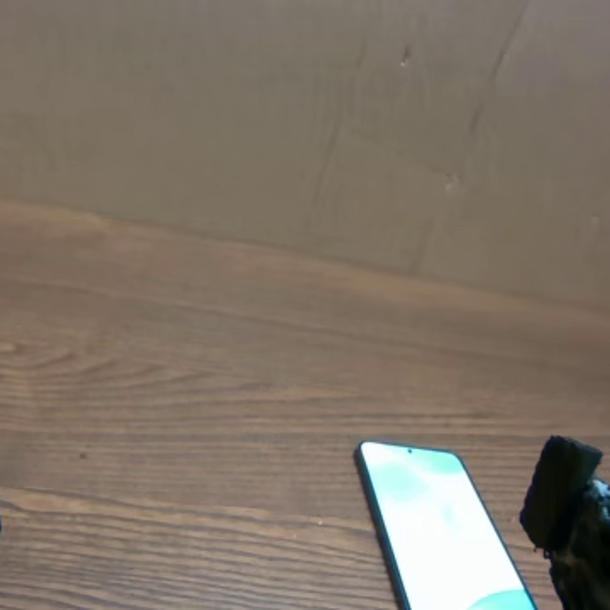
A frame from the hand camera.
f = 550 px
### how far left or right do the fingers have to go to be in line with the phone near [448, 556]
4 inches right or so.

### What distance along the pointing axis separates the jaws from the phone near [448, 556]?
Roughly 6 inches.

